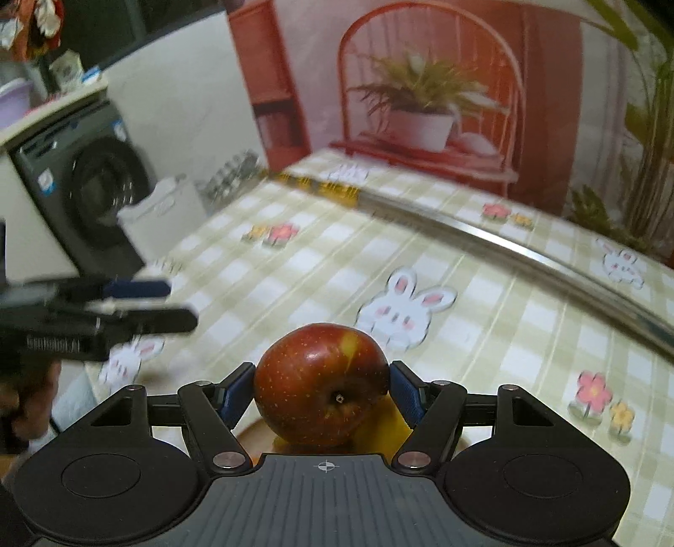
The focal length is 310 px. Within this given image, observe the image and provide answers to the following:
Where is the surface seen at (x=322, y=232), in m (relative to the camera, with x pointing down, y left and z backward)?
(-0.085, 0.003, -0.407)

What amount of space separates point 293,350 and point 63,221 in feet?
4.144

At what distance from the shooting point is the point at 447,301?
0.294 m

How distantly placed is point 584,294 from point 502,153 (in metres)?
0.400

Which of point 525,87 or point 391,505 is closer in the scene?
point 391,505

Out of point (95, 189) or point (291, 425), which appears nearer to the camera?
point (291, 425)

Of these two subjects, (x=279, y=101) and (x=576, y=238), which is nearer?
(x=576, y=238)

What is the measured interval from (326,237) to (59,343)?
1.072 ft

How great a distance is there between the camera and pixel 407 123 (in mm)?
596

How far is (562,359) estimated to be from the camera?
0.222m

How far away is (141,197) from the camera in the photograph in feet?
4.070

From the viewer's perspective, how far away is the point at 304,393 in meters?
0.114

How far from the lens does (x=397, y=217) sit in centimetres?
38.8

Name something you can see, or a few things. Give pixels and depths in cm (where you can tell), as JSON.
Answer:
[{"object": "yellow fruit", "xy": [390, 425]}, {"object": "dark red apple", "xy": [321, 383], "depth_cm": 11.6}, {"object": "washing machine", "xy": [93, 189], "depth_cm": 106.6}]

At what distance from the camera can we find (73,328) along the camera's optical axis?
0.413ft

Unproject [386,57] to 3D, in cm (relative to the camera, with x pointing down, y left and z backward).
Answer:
(-48.9, -12.8, -49.9)

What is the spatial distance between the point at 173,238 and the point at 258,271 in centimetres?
95.2

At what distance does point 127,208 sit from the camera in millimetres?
1119
